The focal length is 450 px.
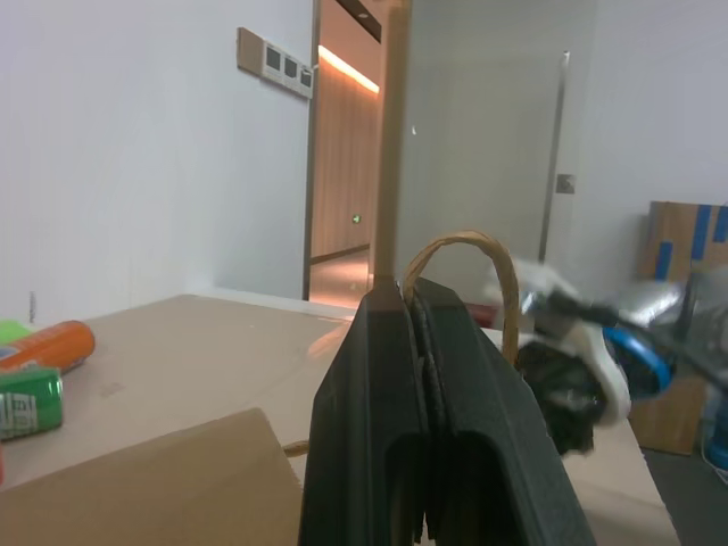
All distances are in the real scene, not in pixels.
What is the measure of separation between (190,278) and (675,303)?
0.864m

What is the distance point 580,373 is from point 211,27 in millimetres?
938

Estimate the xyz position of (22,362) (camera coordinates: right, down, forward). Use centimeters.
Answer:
(-34.8, 9.2, 45.4)

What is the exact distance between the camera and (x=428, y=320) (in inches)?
2.89

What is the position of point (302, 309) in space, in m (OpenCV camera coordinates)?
(-0.118, 0.071, 0.873)

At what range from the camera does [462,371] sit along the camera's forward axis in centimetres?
6.4

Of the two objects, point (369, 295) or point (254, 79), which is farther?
point (254, 79)

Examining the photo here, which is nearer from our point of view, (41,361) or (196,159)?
(41,361)

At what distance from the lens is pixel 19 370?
0.415 meters

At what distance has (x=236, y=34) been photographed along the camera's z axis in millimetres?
945

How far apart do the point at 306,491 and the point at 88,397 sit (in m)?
0.511

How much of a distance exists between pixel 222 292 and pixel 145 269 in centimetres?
17.7

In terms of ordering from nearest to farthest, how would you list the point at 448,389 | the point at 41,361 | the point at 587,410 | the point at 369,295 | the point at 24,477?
the point at 448,389, the point at 369,295, the point at 587,410, the point at 24,477, the point at 41,361

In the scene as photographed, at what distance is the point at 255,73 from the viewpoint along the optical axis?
3.312 ft

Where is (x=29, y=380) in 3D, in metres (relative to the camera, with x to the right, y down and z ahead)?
(-0.298, 0.096, 0.396)

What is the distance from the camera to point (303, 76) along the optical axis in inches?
46.46

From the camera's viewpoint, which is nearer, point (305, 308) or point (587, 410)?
point (587, 410)

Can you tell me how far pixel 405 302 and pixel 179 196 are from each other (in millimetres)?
890

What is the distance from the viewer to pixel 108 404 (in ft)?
1.504

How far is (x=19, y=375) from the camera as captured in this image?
0.399m

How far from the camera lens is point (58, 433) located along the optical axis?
1.318 feet

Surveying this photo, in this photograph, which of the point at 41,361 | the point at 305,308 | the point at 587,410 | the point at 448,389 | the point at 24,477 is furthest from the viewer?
the point at 305,308

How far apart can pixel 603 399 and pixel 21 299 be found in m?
0.728
